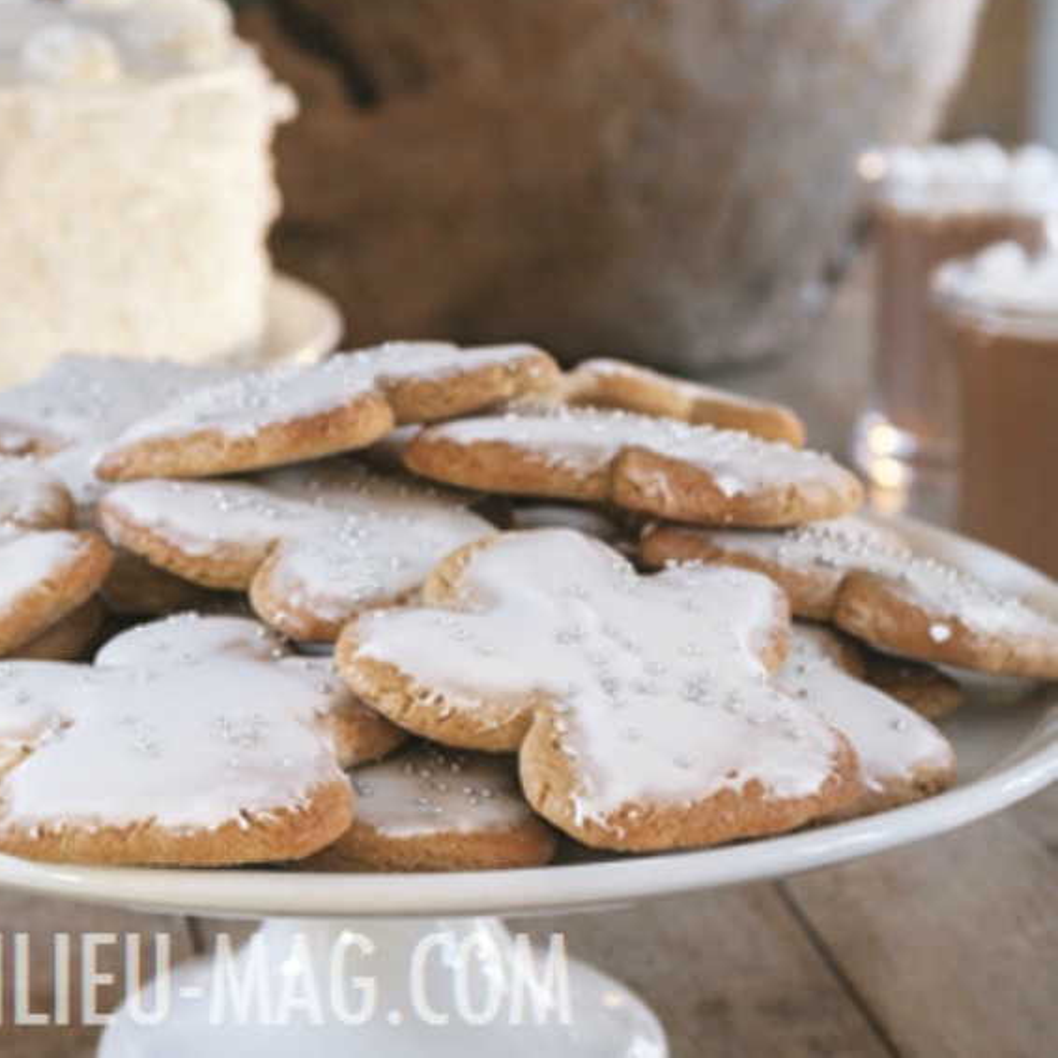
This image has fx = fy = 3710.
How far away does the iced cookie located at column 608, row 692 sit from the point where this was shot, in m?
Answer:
around 0.74 metres
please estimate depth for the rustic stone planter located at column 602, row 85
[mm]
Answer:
around 1221 millimetres
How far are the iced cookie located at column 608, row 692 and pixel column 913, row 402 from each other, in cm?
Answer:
around 46 centimetres
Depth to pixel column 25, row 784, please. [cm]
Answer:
around 72 centimetres
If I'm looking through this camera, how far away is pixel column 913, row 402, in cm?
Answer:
around 118 centimetres
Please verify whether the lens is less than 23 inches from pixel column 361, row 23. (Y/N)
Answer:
N
